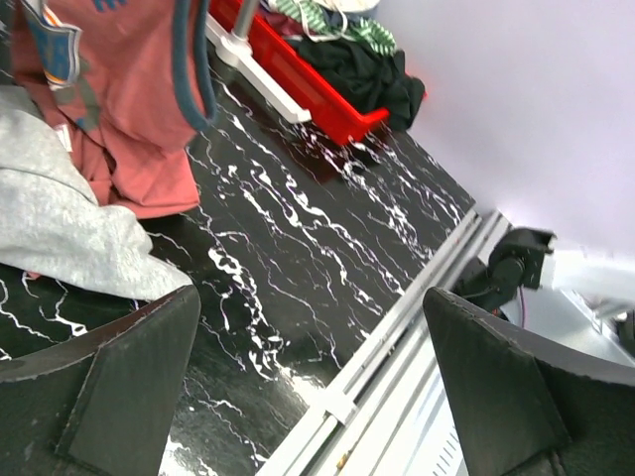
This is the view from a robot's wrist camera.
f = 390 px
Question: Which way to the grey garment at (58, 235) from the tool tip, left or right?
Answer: left

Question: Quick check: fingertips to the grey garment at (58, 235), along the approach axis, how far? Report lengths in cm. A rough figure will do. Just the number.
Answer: 13

